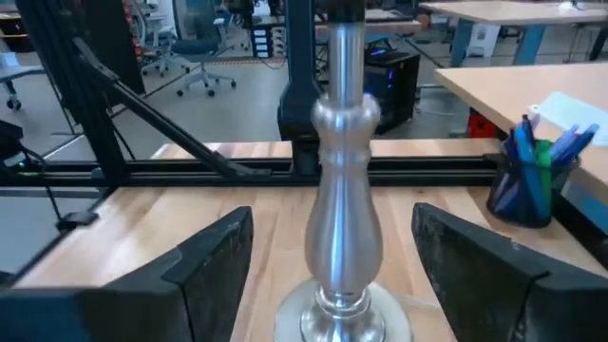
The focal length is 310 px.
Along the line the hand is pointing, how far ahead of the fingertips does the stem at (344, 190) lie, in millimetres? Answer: Approx. 77 millimetres.
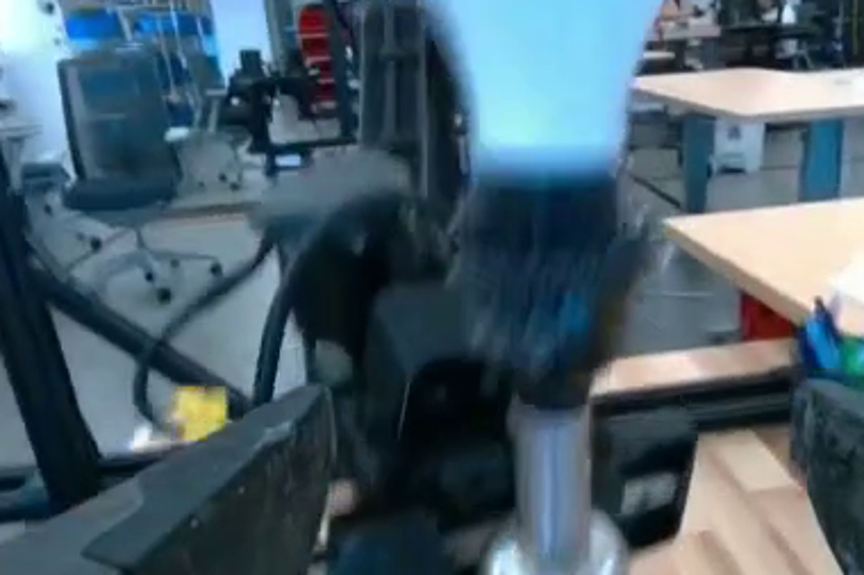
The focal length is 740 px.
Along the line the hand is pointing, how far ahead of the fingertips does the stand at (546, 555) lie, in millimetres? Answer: Approx. 46 millimetres.
